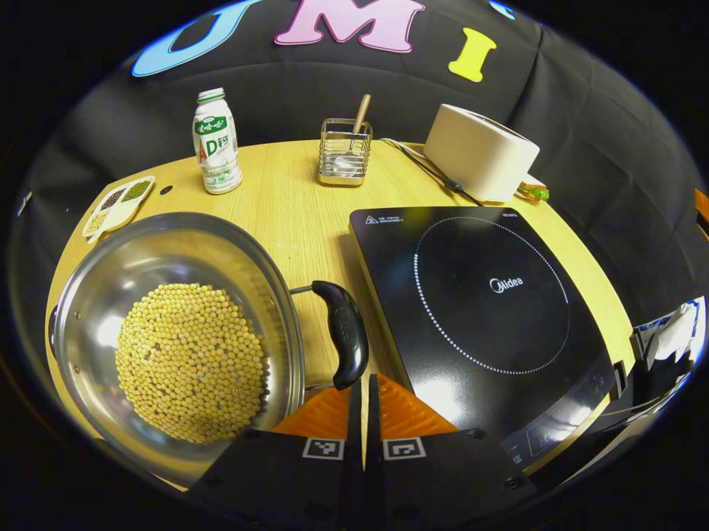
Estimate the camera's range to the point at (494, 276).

19.9 centimetres.

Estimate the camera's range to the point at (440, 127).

38.4 centimetres.

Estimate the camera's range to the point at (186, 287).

20.0 centimetres.

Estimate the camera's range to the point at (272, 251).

26.1 centimetres.

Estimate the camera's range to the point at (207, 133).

23.1 centimetres.

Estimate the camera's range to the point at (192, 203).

30.6 centimetres.

